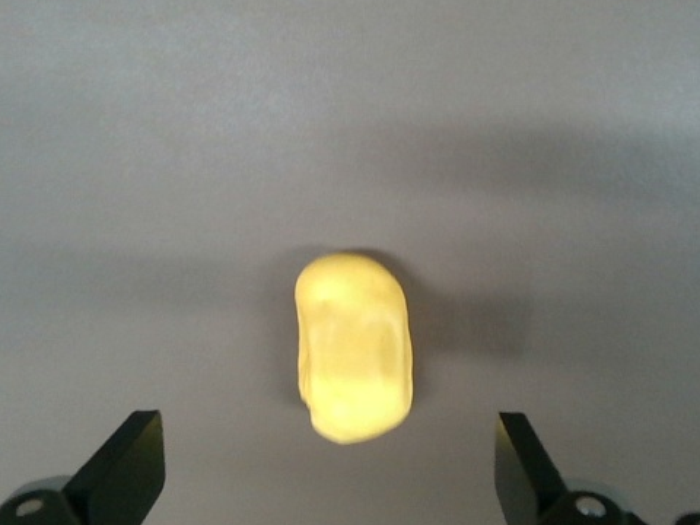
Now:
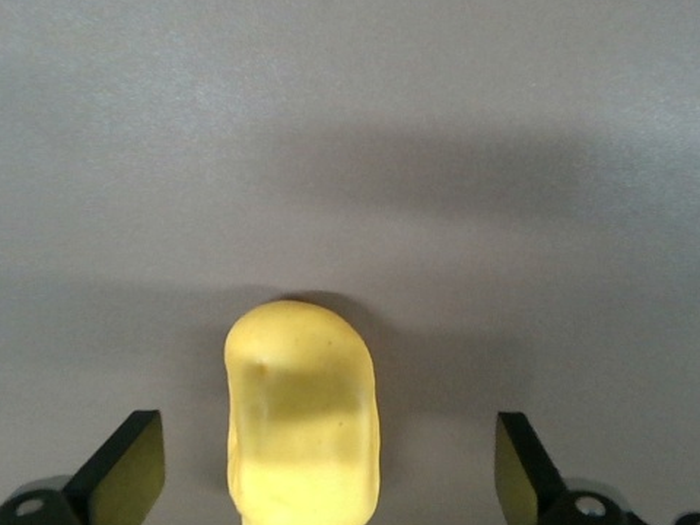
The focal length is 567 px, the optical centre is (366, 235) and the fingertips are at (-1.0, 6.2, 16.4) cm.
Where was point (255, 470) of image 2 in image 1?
[321, 378]
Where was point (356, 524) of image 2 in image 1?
[397, 419]
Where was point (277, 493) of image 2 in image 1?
[338, 390]
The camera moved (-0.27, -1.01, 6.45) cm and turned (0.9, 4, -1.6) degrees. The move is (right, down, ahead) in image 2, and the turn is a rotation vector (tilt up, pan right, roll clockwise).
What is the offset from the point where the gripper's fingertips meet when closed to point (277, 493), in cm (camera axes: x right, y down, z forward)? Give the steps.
Same point in image 1: (338, 390)
Lens distortion: small
Corrected for the turn = (338, 390) rotated by (-0.9, -4, 1.6) degrees = (293, 399)
Parallax in y = 399 - 493 = -94 px
Pixels from centre = 399 - 235 = 164 px
Depth = (focal length × move down - pixels from centre × move ahead) / parallax = (567 × (-1.01) - 164 × 6.45) / (-94) = (-572.67 - 1057.8) / (-94) = -1630.47 / (-94) = 17.3 cm
Right of the camera = (x - centre x) × depth / focal length = (277 - 366) × 17.3 / 567 = -2.7 cm
Down from the camera = (y - centre y) × depth / focal length = (493 - 235) × 17.3 / 567 = 7.9 cm
From the fingertips = (right, down, depth) - fingertips = (-2.7, 7.9, 17.3) - (-1.0, 6.2, 16.4) = (-1.7, 1.7, 0.9) cm
Is that point where the fingertips would close? maybe
